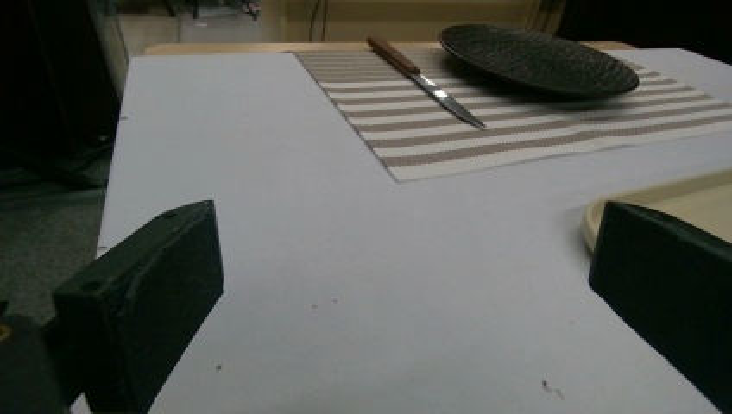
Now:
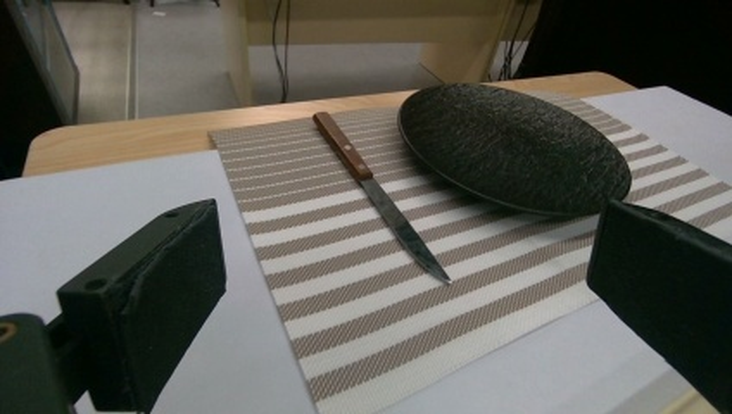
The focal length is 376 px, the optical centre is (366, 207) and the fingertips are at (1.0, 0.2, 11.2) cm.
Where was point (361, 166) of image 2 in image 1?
[410, 65]
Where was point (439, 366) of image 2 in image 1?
[479, 164]
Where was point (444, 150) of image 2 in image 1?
[479, 54]
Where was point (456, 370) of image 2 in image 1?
[493, 167]
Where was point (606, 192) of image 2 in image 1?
[617, 88]
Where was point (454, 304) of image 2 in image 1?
[490, 139]
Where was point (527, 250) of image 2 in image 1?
[549, 121]
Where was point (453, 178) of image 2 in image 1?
[485, 66]
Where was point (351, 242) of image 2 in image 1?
[404, 103]
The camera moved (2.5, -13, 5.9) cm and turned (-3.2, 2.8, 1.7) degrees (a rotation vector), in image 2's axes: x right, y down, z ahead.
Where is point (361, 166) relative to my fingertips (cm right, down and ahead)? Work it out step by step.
Same point in image 1: (410, 65)
Lens distortion: small
With the camera's turn undone = (410, 65) rotated by (3.2, -2.8, -1.7) degrees = (388, 40)
Parallax in y = 40 − 166 = -126 px
Pixels from centre = 40 − 207 = -167 px
Depth = (focal length × move down − pixels from centre × move ahead) / parallax = (376 × (-13) − (-167) × 5.9) / (-126) = (-4888 − (-985.3)) / (-126) = -3902.7 / (-126) = 31.0 cm
Right of the camera = (x − centre x) × depth / focal length = (361 − 366) × 31.0 / 376 = -0.4 cm
Down from the camera = (y − centre y) × depth / focal length = (166 − 207) × 31.0 / 376 = -3.4 cm
Offset = (right, down, depth) − fingertips = (-0.4, -3.4, 31.0) − (1.0, 0.2, 11.2) = (-1.4, -3.6, 19.8) cm
Between the fingers? no
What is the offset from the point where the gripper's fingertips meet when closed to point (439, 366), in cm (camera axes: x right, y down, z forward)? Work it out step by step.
Same point in image 1: (479, 164)
Lens distortion: small
With the camera's turn undone = (479, 164) rotated by (3.2, -2.8, -1.7) degrees = (458, 140)
Parallax in y = 140 − 366 = -226 px
Pixels from centre = 140 − 207 = -67 px
Depth = (focal length × move down − pixels from centre × move ahead) / parallax = (376 × (-13) − (-67) × 5.9) / (-226) = (-4888 − (-395.3)) / (-226) = -4492.7 / (-226) = 19.9 cm
Right of the camera = (x − centre x) × depth / focal length = (439 − 366) × 19.9 / 376 = 3.9 cm
Down from the camera = (y − centre y) × depth / focal length = (366 − 207) × 19.9 / 376 = 8.4 cm
Offset = (right, down, depth) − fingertips = (3.9, 8.4, 19.9) − (1.0, 0.2, 11.2) = (2.9, 8.2, 8.7) cm
Between the fingers? no
